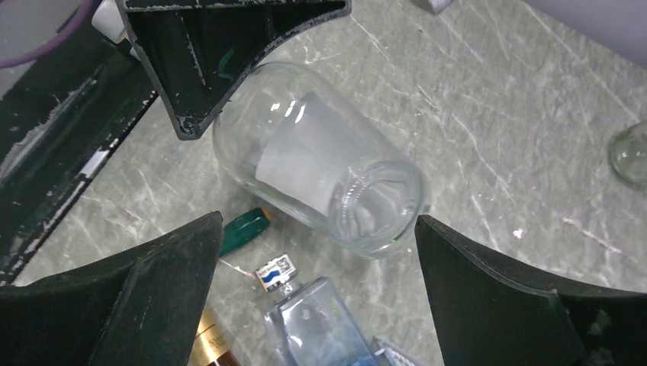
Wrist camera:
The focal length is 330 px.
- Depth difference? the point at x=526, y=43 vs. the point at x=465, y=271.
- by 36.3 cm
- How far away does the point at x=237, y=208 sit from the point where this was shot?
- Maybe 34.4 cm.
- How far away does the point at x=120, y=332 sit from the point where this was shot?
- 8.0 cm.
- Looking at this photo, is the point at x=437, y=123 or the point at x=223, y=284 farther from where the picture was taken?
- The point at x=437, y=123 is further away.
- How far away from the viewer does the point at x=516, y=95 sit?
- It's about 43.1 cm away.
